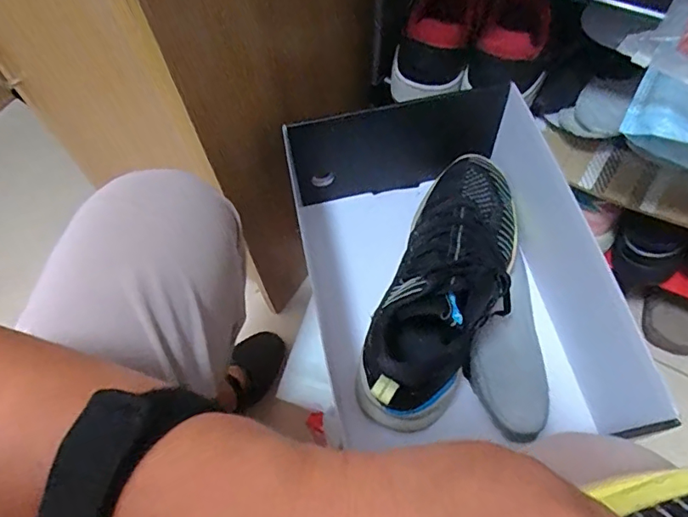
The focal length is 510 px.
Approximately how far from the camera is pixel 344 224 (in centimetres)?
61.4

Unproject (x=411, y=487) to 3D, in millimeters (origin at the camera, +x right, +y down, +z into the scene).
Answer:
(18, 62, 136)

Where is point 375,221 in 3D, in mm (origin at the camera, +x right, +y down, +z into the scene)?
(39, -45, 616)

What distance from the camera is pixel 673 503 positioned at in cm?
18.0

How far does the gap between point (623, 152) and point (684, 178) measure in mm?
66

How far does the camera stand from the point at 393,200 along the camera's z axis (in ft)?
1.997

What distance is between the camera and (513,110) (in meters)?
0.519

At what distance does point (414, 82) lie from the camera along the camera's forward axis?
580mm

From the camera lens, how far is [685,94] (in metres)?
0.399

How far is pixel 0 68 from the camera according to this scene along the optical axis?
1.713ft

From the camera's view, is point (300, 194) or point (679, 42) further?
point (300, 194)

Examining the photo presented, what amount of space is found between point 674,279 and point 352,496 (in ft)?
2.244

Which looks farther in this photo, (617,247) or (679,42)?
(617,247)

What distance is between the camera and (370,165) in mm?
582

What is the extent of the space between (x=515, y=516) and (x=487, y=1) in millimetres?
576

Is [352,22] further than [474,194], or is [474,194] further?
[352,22]

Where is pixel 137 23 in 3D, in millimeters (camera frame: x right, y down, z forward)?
(-202, -229, 494)

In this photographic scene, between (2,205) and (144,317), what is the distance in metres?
1.140

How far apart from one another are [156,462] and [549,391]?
42.7cm

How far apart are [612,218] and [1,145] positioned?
1.161 meters

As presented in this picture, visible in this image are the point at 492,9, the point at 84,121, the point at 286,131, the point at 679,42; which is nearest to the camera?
the point at 679,42

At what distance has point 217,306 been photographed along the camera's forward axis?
1.186ft

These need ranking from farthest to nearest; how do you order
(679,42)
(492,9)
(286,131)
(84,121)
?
(84,121)
(492,9)
(286,131)
(679,42)
